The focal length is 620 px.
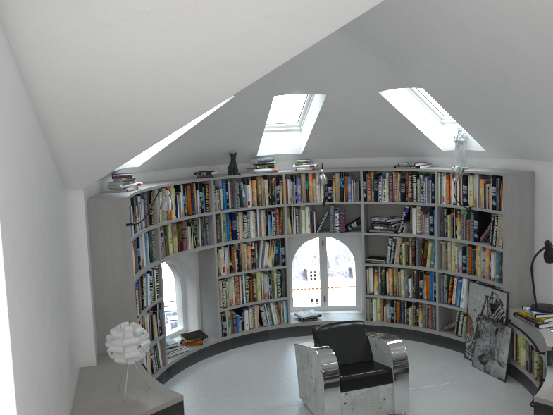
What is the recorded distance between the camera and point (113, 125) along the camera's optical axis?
3.92 m

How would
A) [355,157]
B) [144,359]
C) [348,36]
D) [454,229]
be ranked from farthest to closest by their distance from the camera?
[355,157] → [454,229] → [144,359] → [348,36]

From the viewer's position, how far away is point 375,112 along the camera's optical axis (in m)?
6.80

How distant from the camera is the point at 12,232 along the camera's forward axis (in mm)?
2697

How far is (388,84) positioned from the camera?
20.4ft

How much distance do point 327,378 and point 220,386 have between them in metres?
1.50

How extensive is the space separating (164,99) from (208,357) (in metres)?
4.24

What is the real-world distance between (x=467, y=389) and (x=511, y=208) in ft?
6.00

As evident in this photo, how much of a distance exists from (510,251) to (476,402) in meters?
1.53

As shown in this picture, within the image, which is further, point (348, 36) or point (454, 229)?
point (454, 229)

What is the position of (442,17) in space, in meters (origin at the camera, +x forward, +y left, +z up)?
(4.28, -1.15, 1.31)

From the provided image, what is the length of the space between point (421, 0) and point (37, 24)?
8.41 ft

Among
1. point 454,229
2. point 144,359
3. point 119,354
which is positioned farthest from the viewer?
point 454,229

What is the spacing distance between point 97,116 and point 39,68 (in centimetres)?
65

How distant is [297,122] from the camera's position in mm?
7610

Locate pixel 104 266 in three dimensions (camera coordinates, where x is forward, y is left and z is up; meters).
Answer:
(5.41, 1.49, -0.51)

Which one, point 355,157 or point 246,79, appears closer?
point 246,79

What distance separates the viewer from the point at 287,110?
20.4 meters

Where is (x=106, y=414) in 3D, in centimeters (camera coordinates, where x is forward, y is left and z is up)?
(433, 117, -142)

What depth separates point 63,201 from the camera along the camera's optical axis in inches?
185

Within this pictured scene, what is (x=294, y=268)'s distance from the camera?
108 feet

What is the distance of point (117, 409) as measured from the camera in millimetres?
4402
